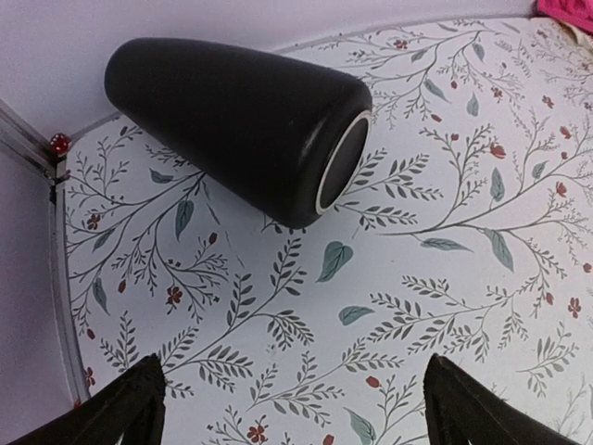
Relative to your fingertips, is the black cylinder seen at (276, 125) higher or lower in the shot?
higher
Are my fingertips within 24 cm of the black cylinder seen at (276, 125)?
yes
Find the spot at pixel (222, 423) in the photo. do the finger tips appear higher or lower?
higher
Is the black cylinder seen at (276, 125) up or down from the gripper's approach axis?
up
